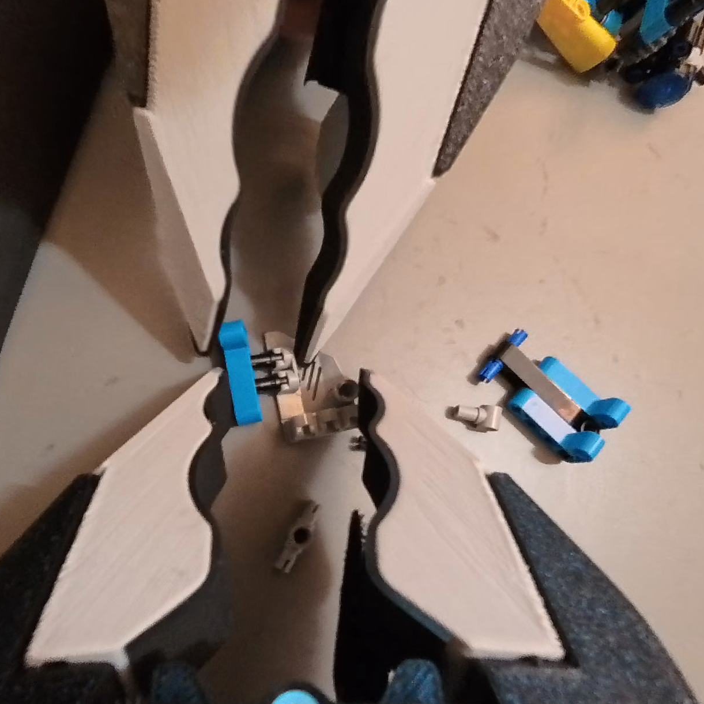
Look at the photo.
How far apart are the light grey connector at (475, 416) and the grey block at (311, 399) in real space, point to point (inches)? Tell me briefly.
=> My estimate is 2.3 in.
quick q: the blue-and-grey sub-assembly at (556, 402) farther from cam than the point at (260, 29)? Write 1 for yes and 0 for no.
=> 1
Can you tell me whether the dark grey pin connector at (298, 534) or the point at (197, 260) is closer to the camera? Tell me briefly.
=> The point at (197, 260) is closer to the camera.
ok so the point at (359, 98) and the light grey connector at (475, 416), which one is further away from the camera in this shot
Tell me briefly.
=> I think the light grey connector at (475, 416).
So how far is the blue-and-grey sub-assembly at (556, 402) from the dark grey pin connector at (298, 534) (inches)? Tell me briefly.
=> Close to 4.0 in.
